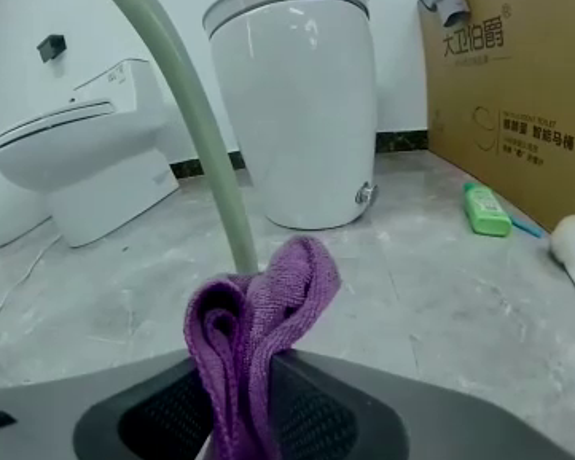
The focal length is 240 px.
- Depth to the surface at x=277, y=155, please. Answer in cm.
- Approximately 45.5 centimetres
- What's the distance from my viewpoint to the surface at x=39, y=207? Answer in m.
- Approximately 1.048 metres
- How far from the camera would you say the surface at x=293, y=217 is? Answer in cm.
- Approximately 53.5 centimetres
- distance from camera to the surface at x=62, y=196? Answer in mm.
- Approximately 573 millimetres
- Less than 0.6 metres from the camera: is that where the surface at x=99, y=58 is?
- No
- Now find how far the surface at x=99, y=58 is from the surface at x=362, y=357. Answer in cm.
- Approximately 170.1 centimetres
